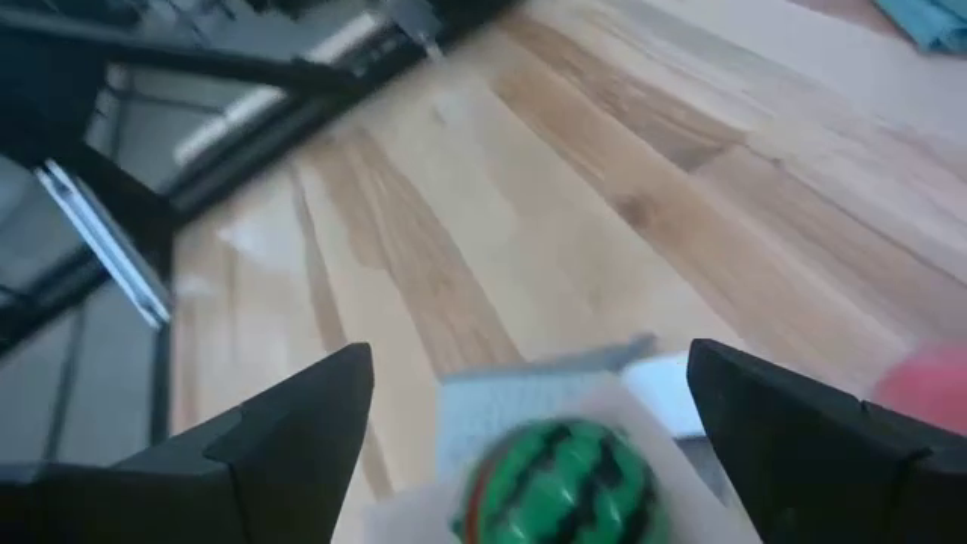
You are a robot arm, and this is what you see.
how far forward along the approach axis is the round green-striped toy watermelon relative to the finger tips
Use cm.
1.1
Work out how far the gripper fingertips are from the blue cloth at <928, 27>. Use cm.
29.2
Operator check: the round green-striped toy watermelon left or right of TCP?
right
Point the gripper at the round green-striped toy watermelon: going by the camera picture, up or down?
down
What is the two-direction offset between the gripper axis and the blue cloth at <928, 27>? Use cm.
right: 21.3, up: 8.7
